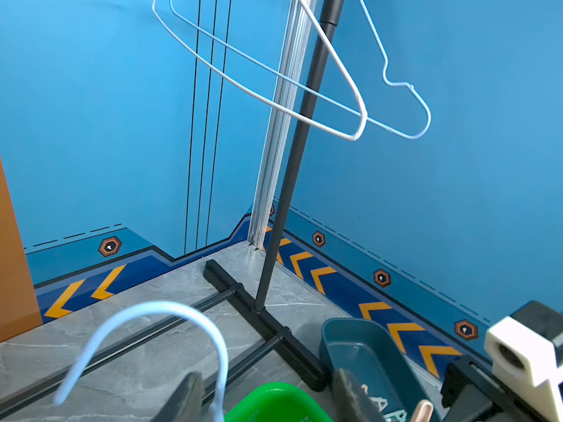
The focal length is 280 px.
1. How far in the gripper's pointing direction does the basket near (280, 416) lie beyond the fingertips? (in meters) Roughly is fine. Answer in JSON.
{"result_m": 0.20}
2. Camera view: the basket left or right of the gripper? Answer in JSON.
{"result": "right"}
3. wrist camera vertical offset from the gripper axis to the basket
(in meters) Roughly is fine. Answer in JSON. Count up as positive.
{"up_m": -0.34}
